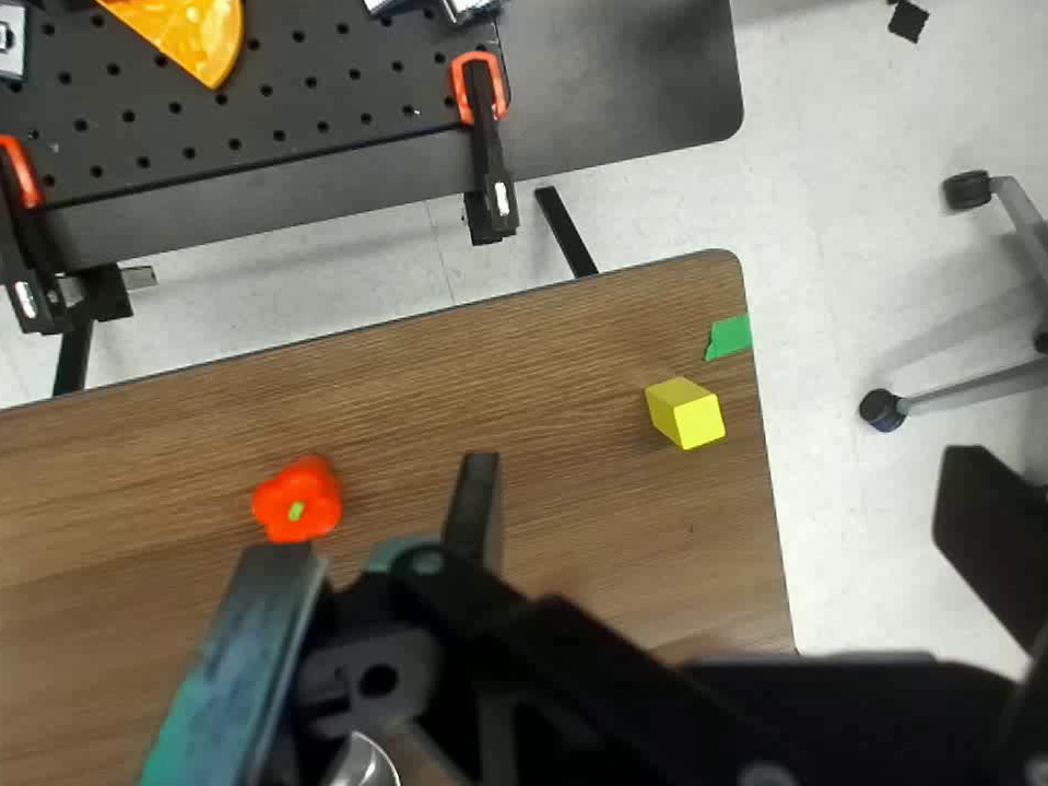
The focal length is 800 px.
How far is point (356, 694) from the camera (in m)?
0.111
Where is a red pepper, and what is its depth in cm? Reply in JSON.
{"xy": [297, 499], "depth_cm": 44.4}
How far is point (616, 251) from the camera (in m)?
1.281
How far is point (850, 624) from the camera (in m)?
1.523
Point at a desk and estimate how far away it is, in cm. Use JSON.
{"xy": [536, 393], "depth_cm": 53.5}
